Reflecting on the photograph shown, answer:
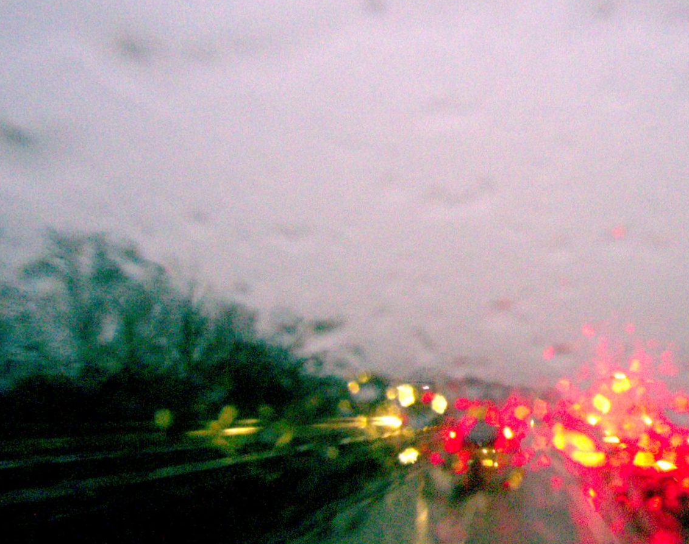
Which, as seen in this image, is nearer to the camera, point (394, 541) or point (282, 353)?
point (394, 541)

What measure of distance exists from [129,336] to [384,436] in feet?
112

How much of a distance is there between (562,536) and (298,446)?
16.6ft

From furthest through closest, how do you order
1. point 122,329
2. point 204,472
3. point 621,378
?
point 122,329 → point 621,378 → point 204,472

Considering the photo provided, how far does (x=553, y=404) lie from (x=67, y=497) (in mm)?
54824

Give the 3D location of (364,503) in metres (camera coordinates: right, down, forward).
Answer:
(0.26, 3.73, 9.55)

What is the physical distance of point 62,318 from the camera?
45472 millimetres

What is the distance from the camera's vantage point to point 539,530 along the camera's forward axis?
649 cm

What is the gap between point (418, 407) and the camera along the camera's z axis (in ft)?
134

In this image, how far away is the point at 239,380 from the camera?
4796 cm

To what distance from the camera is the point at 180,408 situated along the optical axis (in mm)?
33239

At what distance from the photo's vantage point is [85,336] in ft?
150

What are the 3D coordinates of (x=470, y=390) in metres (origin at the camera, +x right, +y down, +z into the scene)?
(2.31, 2.12, 10.80)

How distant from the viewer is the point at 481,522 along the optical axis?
1008cm

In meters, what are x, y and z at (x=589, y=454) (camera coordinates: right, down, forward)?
(7.56, 5.46, 16.87)

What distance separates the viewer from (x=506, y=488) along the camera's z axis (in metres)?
10.1

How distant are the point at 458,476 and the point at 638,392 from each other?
950 cm

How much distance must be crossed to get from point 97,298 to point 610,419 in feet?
127

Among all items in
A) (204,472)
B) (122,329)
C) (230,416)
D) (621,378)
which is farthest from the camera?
(122,329)

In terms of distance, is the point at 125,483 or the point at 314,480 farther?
the point at 314,480

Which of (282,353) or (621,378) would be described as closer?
(621,378)

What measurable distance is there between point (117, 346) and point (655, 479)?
144ft

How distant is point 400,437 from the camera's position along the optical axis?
18978 millimetres
